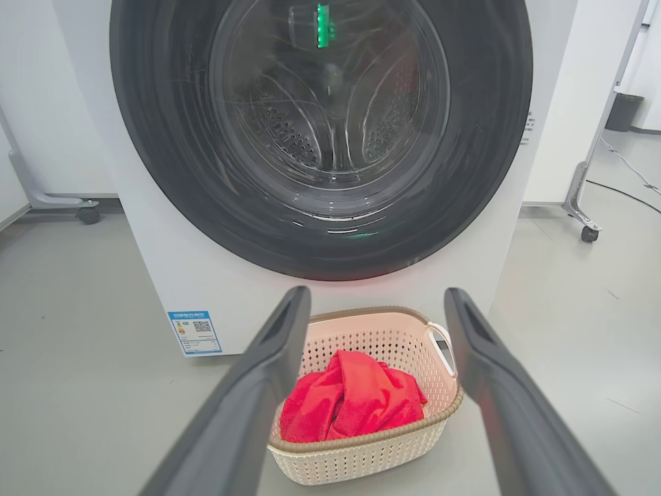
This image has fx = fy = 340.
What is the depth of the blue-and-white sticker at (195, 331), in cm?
59.5
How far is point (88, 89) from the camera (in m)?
0.357
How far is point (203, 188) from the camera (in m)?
0.409
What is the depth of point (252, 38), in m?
0.377
